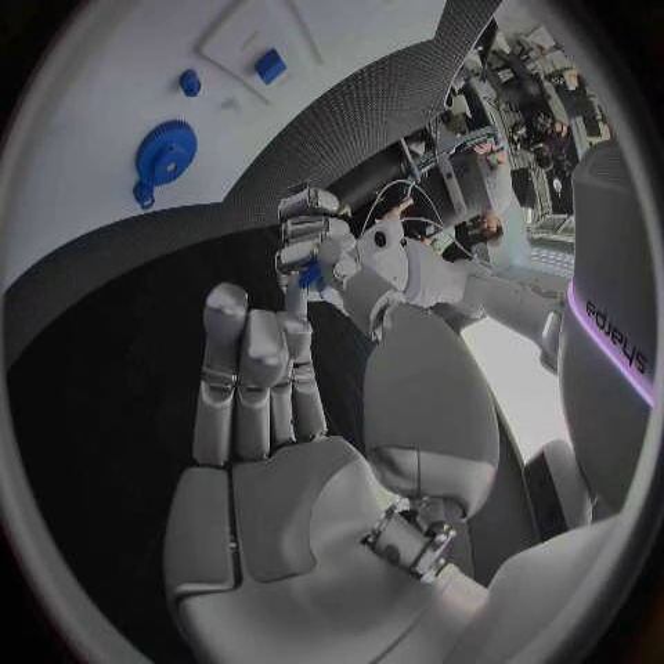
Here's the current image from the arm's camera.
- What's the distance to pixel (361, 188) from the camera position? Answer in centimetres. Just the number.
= 125.0
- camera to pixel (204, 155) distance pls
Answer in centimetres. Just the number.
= 14.7
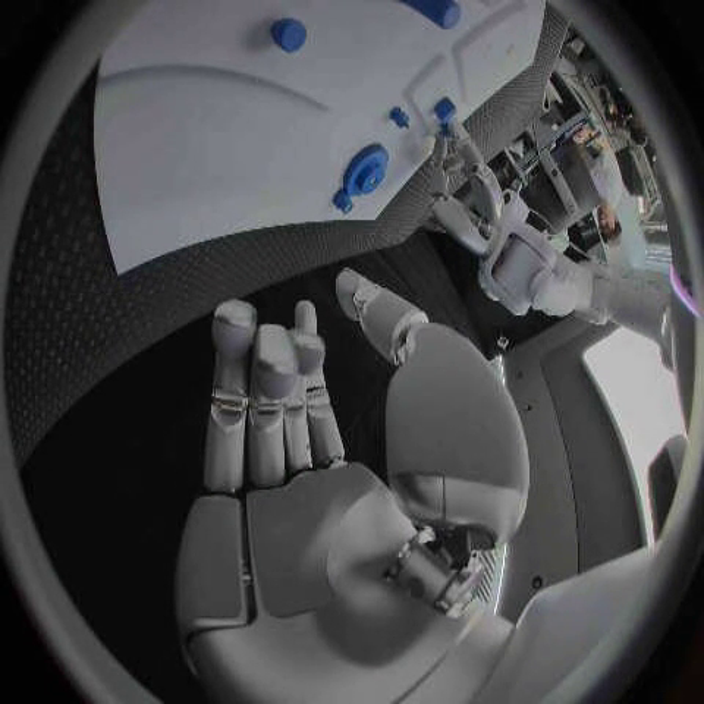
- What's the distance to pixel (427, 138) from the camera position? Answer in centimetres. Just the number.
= 20.5
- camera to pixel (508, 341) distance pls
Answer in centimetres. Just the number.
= 260.7
